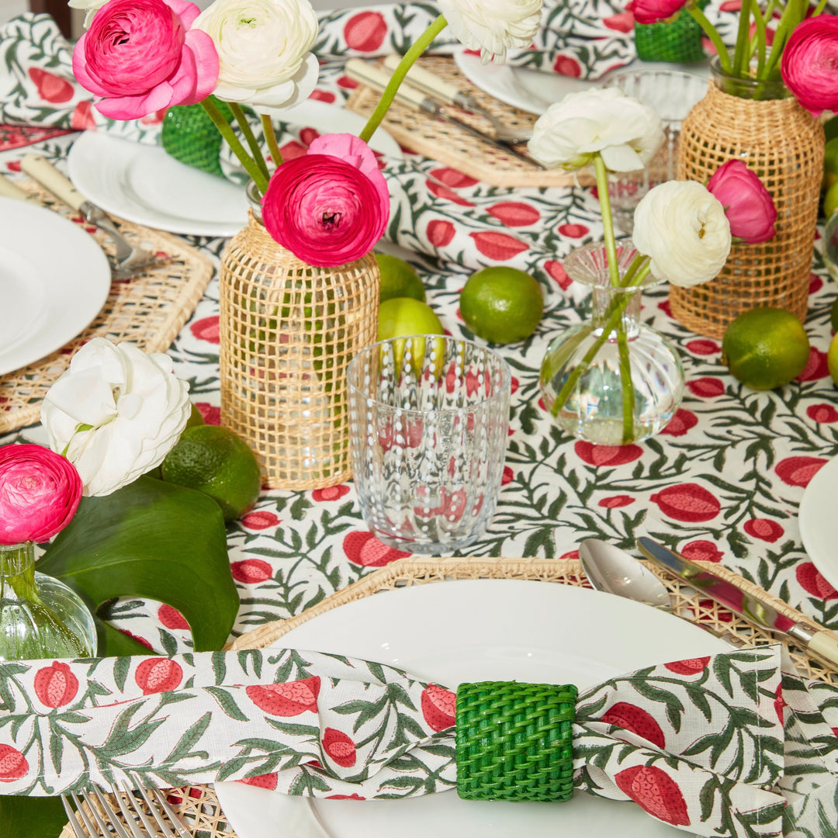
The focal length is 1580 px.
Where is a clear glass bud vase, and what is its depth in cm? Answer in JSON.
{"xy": [611, 360], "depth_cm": 96.7}
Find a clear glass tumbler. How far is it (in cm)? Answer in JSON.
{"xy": [428, 439], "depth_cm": 86.5}
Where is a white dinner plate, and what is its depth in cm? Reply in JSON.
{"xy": [185, 185], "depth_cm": 121.6}
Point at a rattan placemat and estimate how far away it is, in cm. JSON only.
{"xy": [460, 139], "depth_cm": 128.7}
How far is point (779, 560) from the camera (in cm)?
89.7
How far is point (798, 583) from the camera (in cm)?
88.2
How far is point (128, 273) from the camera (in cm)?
111.2
